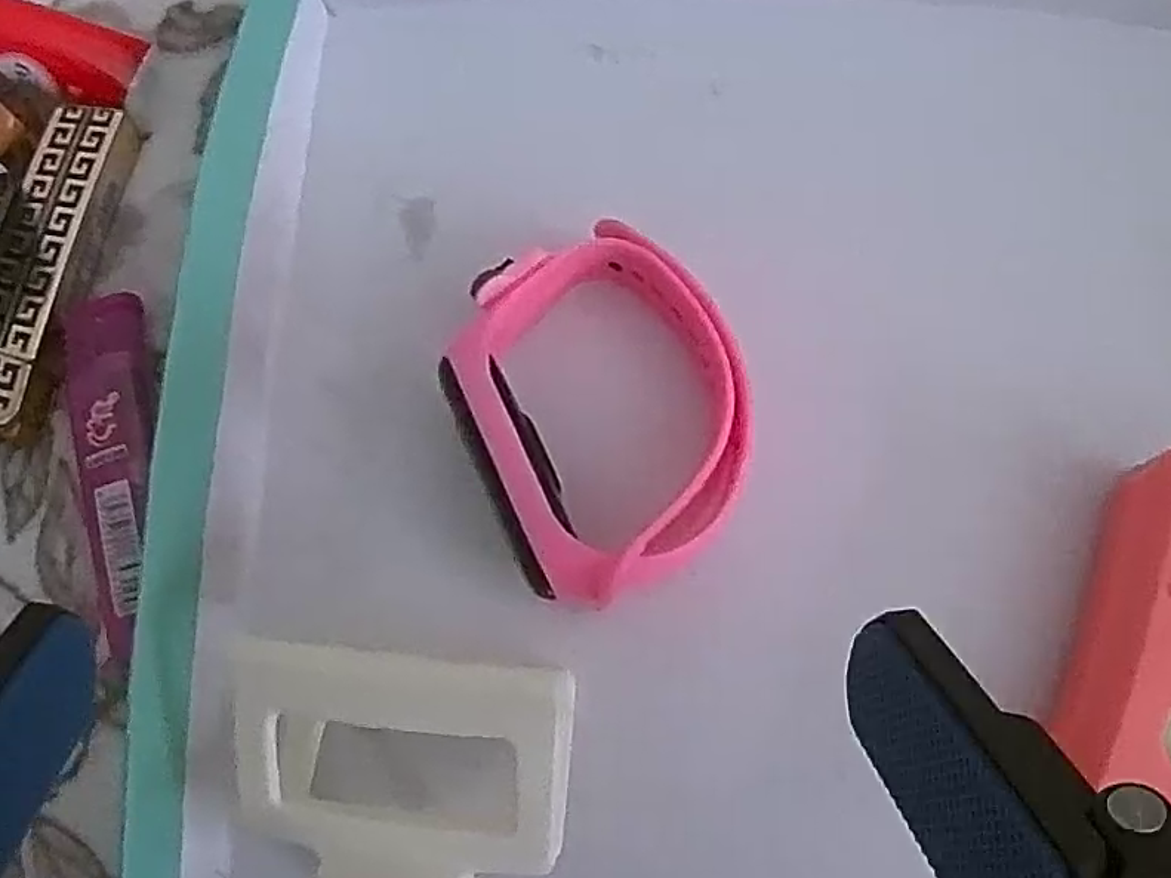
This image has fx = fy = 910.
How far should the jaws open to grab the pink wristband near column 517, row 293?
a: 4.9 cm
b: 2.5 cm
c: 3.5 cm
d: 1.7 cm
a: 4.9 cm
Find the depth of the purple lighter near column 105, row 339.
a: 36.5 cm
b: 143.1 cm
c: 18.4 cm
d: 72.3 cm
c: 18.4 cm
